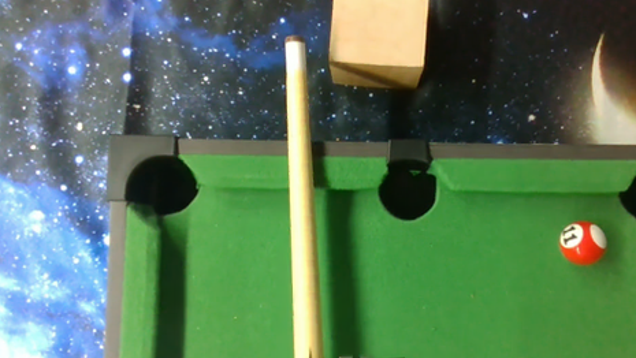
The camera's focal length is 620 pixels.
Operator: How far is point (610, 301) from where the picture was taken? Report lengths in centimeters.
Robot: 35.4cm
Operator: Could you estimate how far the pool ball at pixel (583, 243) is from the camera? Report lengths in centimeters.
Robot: 33.7cm
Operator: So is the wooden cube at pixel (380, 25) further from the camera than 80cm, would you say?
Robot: no
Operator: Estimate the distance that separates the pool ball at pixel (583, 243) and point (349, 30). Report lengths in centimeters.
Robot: 18.5cm
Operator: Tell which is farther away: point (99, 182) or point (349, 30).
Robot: point (99, 182)
